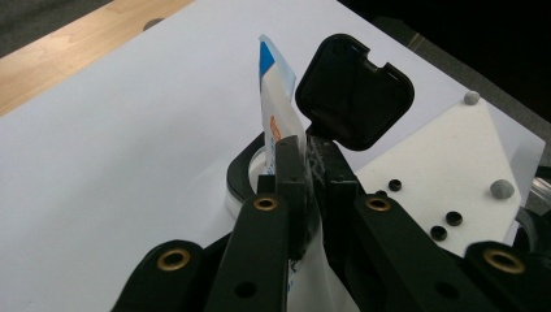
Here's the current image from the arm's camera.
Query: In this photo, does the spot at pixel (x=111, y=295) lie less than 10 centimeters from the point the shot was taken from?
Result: No.
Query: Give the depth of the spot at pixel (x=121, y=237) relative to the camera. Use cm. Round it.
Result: 25
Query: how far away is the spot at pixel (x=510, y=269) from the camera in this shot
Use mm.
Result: 55
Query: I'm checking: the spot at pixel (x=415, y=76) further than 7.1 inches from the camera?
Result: Yes.
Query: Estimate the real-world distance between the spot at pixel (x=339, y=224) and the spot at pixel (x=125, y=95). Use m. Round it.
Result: 0.31
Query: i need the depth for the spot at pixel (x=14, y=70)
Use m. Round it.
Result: 0.32
